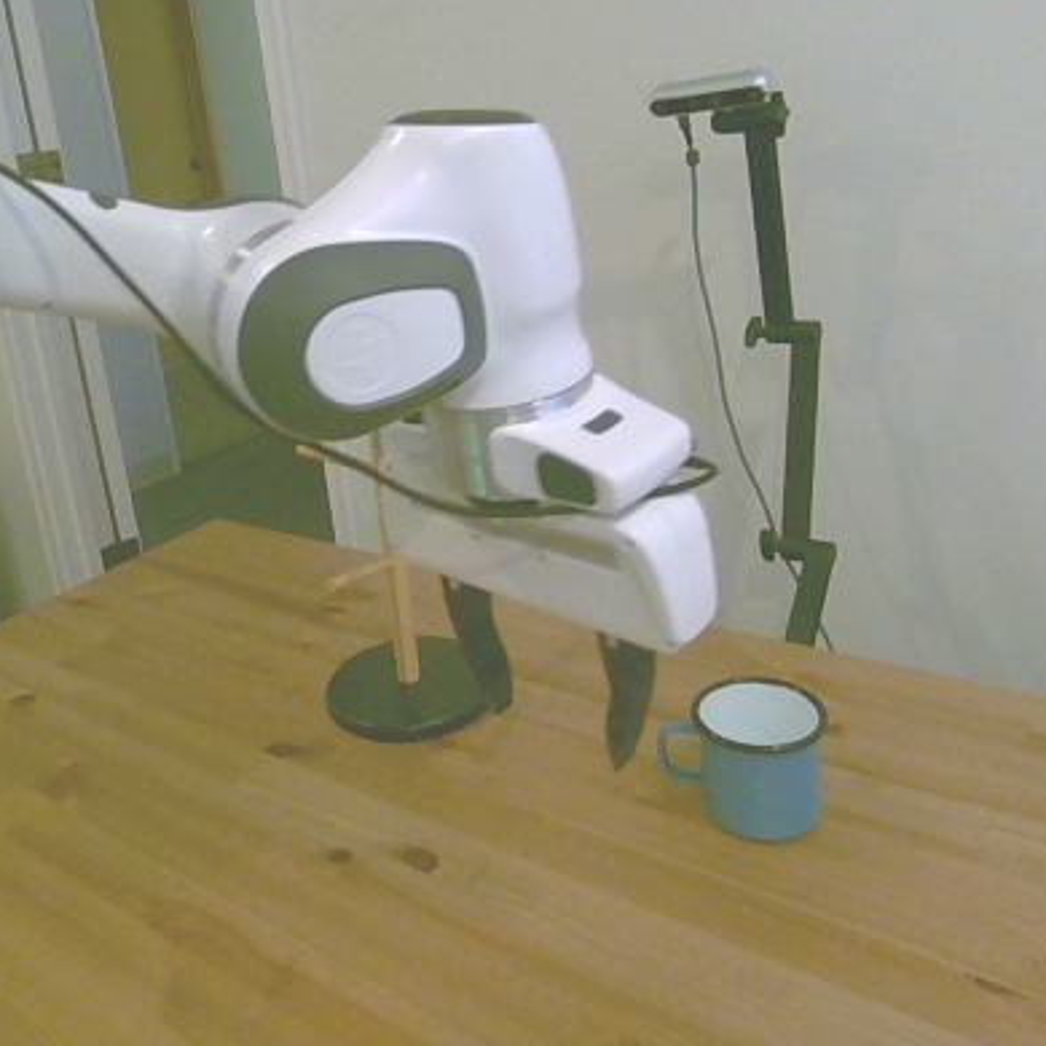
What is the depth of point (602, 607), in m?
0.514
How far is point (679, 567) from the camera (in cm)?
47.8
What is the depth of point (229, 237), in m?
0.499
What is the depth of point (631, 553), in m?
0.482
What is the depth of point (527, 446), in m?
0.484
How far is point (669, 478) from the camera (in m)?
0.482
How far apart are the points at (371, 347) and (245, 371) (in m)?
0.053
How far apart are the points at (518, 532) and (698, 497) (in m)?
0.094
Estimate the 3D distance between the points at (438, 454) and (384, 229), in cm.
12.7
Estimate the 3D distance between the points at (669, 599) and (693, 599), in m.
0.017
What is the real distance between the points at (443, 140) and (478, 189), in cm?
2.5
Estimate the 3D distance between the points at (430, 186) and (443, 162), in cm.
1.2
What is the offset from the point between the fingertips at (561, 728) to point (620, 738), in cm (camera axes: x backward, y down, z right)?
5.1, -1.0, 2.2
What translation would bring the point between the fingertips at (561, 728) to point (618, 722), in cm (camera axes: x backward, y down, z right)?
5.5, -2.0, 2.0
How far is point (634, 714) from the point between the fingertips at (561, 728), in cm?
6.2
